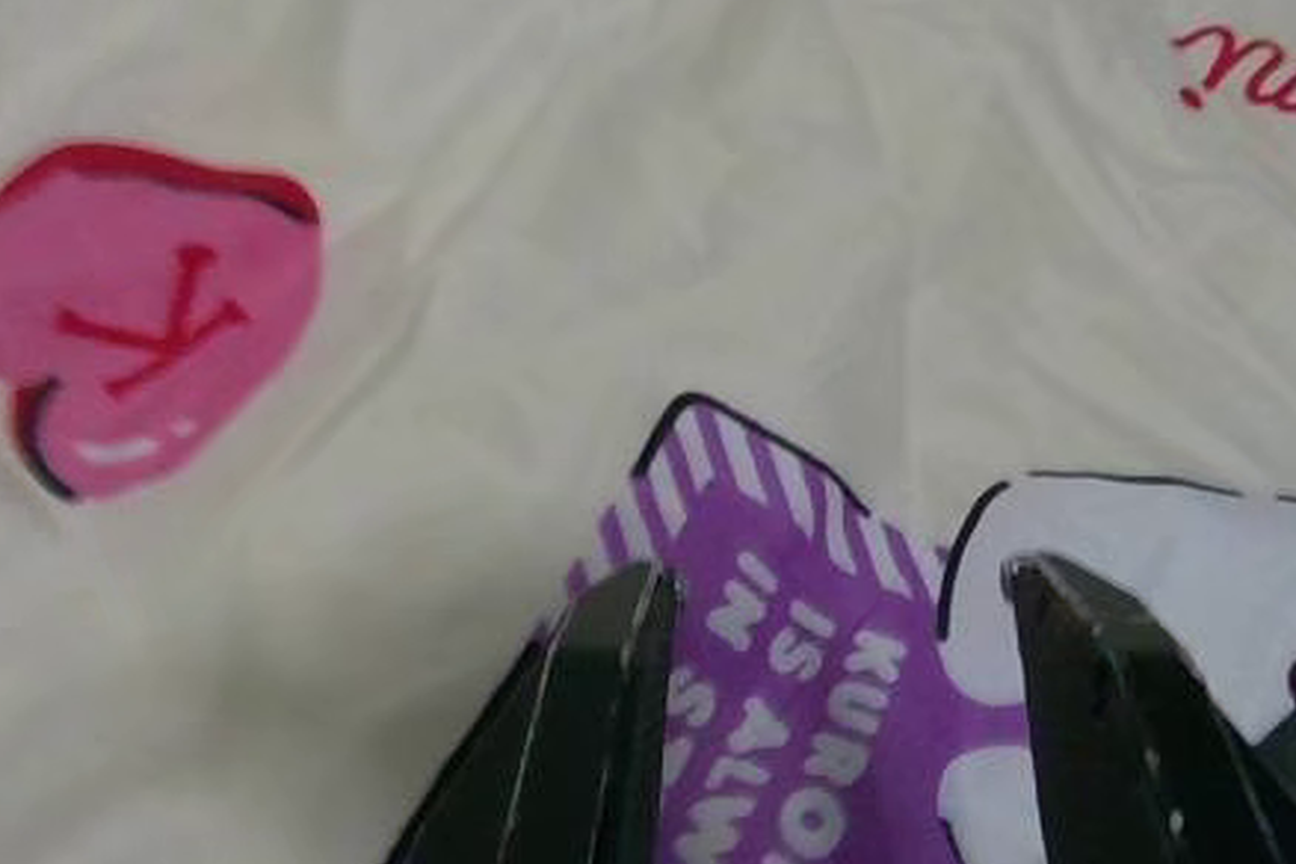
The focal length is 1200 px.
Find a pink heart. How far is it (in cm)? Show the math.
Pixel: (108, 309)
Endpoints: (8, 399), (267, 175)
Apparent size = √((267 - 8)² + (399 - 175)²) = 342 px
Real size ≈ 5.2 cm
Distance from the camera = focal length × real size / apparent size = 1200 × 5.2 / 342 = 18.2 cm
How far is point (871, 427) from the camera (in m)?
0.190
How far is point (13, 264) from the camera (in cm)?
16.9
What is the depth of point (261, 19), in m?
0.209
